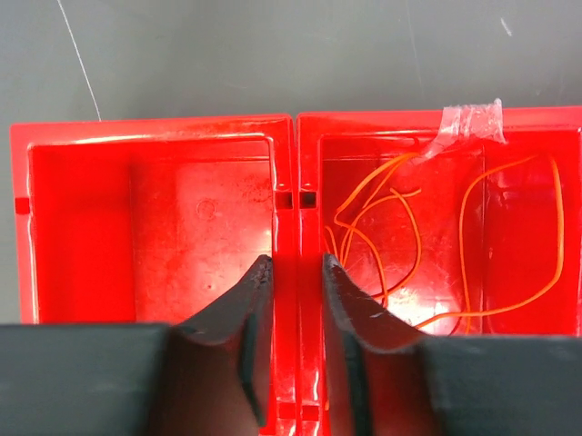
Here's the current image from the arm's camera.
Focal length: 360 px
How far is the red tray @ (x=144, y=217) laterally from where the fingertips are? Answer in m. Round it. 0.10 m left
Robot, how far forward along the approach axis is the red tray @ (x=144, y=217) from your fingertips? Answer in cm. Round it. 7 cm
